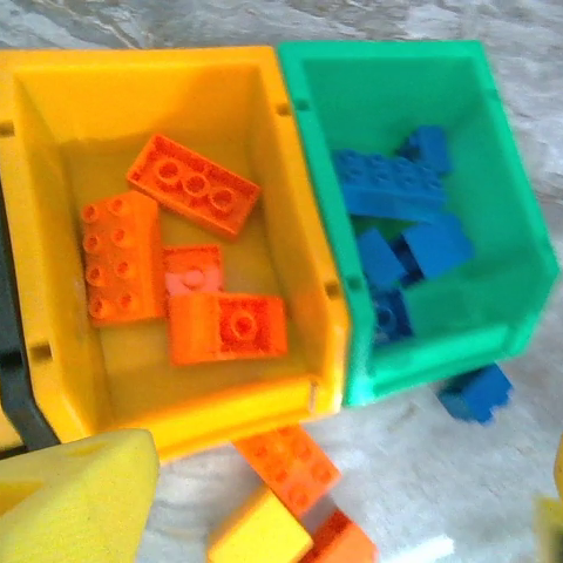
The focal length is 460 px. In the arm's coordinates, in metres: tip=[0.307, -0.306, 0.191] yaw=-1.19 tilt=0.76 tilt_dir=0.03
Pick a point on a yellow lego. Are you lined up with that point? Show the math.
Yellow lego: pixel (262, 534)
Spot straight below the gripper: (266, 424)
Error right in the picture ≈ 0.000 m
Error up in the picture ≈ -0.051 m
Picture right, in the arm's axes = (cos(yaw), sin(yaw)) = (cos(-1.19), sin(-1.19)) = (0.372, -0.928)
Picture up, in the arm's axes = (-sin(yaw), cos(yaw)) = (0.928, 0.372)
Move = error right × picture right + error up × picture up = 0.000 × (0.372, -0.928) + (-0.051) × (0.928, 0.372) = (-0.047, -0.019) m
Goal = tip + move = (0.307, -0.306) + (-0.047, -0.019) = (0.260, -0.325) m
Length of the move = √((-0.047)² + (-0.019)²) = 0.051 m
Lined up (within 0.02 m)? 0.051 ≥ 0.02, so no
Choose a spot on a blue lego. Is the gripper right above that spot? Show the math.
Blue lego: pixel (480, 392)
Spot straight below the gripper: (266, 424)
Error right in the picture ≈ 0.123 m
Error up in the picture ≈ 0.016 m
Picture right, in the arm's axes = (cos(yaw), sin(yaw)) = (cos(-1.19), sin(-1.19)) = (0.372, -0.928)
Picture up, in the arm's axes = (-sin(yaw), cos(yaw)) = (0.928, 0.372)
Move = error right × picture right + error up × picture up = 0.123 × (0.372, -0.928) + 0.016 × (0.928, 0.372) = (0.061, -0.108) m
Goal = tip + move = (0.307, -0.306) + (0.061, -0.108) = (0.368, -0.414) m
Length of the move = √(0.061² + (-0.108)²) = 0.124 m
Lined up (within 0.02 m)? 0.124 ≥ 0.02, so no
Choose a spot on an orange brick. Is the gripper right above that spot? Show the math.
Orange brick: pixel (188, 184)
Spot straight below the gripper: (266, 424)
Error right in the picture ≈ -0.047 m
Error up in the picture ≈ 0.125 m
Picture right, in the arm's axes = (cos(yaw), sin(yaw)) = (cos(-1.19), sin(-1.19)) = (0.372, -0.928)
Picture up, in the arm's axes = (-sin(yaw), cos(yaw)) = (0.928, 0.372)
Move = error right × picture right + error up × picture up = -0.047 × (0.372, -0.928) + 0.125 × (0.928, 0.372) = (0.099, 0.090) m
Goal = tip + move = (0.307, -0.306) + (0.099, 0.090) = (0.406, -0.216) m
Length of the move = √(0.099² + 0.090²) = 0.134 m
Lined up (within 0.02 m)? 0.134 ≥ 0.02, so no
